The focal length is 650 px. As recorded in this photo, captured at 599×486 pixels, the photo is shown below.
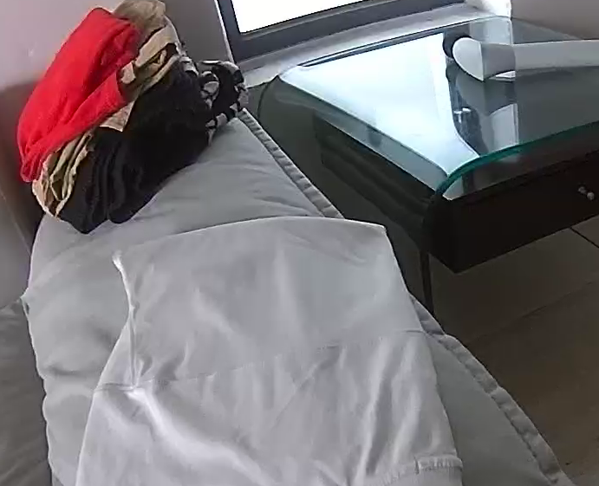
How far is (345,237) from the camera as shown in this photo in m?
0.48

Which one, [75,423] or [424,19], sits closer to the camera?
[75,423]

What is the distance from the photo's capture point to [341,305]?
0.41 metres

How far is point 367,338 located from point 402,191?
35.4cm

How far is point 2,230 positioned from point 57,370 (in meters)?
0.26

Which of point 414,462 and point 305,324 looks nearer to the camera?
point 414,462

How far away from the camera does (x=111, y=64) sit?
0.63 m

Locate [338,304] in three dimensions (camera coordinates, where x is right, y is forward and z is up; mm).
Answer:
(25, 410, -39)

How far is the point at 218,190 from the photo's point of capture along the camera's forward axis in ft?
1.94

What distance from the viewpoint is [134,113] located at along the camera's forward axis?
24.45 inches

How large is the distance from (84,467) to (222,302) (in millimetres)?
151

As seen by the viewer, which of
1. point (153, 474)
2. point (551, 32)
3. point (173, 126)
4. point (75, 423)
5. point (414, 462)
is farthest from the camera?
point (551, 32)

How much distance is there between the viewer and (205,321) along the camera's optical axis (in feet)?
1.44

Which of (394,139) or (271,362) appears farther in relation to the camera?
(394,139)

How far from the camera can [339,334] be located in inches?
15.24

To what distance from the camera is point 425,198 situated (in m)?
0.66

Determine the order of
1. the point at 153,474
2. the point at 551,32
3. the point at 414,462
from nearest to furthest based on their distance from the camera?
the point at 414,462, the point at 153,474, the point at 551,32

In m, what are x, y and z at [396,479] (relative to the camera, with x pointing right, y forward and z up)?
(0.047, 0.294, -0.114)

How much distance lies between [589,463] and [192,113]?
0.62 metres

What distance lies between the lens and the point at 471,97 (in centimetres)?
77.1

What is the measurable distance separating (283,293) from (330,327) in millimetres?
54

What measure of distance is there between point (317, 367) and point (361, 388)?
0.114 ft

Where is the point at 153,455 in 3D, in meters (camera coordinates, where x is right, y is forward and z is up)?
(-0.093, 0.383, -0.130)
